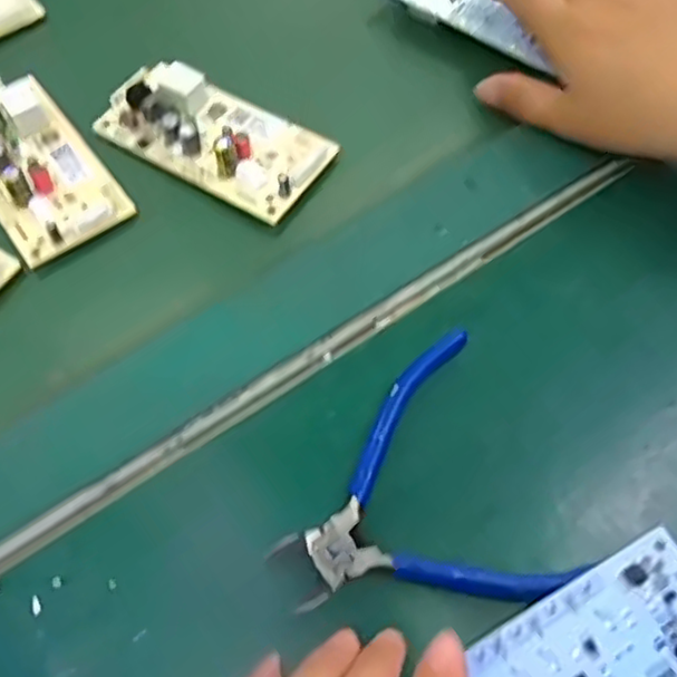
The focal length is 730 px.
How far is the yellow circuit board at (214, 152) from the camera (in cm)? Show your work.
Endpoints: (118, 88), (309, 188)
Real span: about 10.5 cm
Span in pixels = sqrt((309 - 118)^2 + (188 - 88)^2) = 216 px
Depth = focal length * real span / span in pixels = 730 * 10.5 / 216 = 35.5 cm
